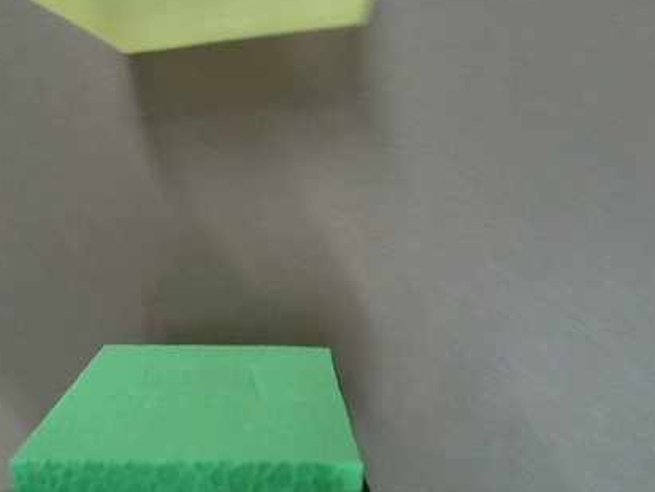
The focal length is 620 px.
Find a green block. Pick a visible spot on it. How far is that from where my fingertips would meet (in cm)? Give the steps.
Where the fingertips would meet: pixel (209, 482), depth ≈ 16.4 cm
Green block: pixel (187, 488), depth ≈ 10.1 cm
Forward = object depth − fingertip depth = 10.1 − 16.4 = -6.3 cm
Right of the fingertips ≈ 0.0 cm
Down from the fingertips ≈ -2.3 cm
Straight-line distance = √(forward² + right² + down²) = √((-6.3)² + 0.0² + (-2.3)²) = 6.7 cm
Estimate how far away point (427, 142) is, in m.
0.157
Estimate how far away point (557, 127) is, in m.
0.153
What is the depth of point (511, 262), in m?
0.159
